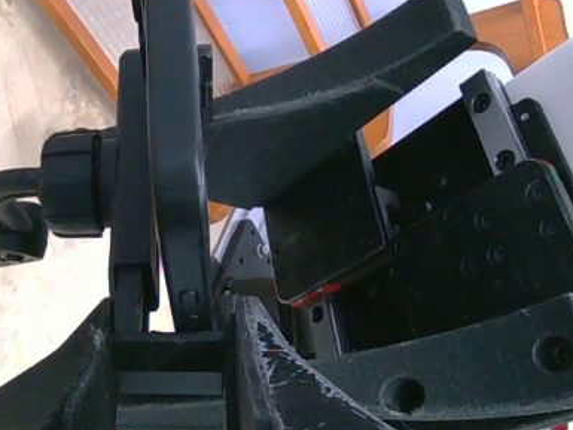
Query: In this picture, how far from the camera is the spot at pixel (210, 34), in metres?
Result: 0.613 metres
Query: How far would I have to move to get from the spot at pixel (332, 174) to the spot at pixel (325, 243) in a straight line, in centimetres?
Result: 2.2 centimetres
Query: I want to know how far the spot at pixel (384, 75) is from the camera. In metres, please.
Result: 0.186 metres
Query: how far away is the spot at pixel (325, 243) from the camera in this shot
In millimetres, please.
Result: 207 millimetres
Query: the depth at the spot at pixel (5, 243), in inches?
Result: 7.5 inches
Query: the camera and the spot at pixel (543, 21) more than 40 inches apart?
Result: No
